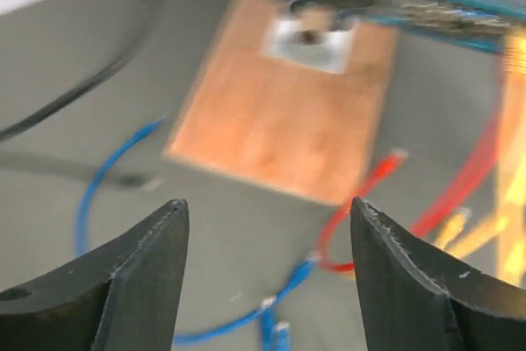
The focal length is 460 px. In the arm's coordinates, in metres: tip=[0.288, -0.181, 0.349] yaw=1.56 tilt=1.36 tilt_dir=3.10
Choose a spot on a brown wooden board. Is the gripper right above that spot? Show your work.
Brown wooden board: at (283, 126)
Going straight down, the gripper lands at: (233, 329)
Offset right in the picture ≈ 0.051 m
Offset up in the picture ≈ 0.225 m
Picture right, in the arm's axes = (cos(yaw), sin(yaw)) = (cos(1.56), sin(1.56)) = (0.011, 1.000)
Picture up, in the arm's axes = (-sin(yaw), cos(yaw)) = (-1.000, 0.011)
Move = offset right × picture right + offset up × picture up = 0.051 × (0.011, 1.000) + 0.225 × (-1.000, 0.011) = (-0.224, 0.053) m
New position = tip + move = (0.288, -0.181) + (-0.224, 0.053) = (0.064, -0.128) m
Distance to move = √((-0.224)² + 0.053²) = 0.230 m
Lined up (within 0.02 m)? 0.230 ≥ 0.02, so no
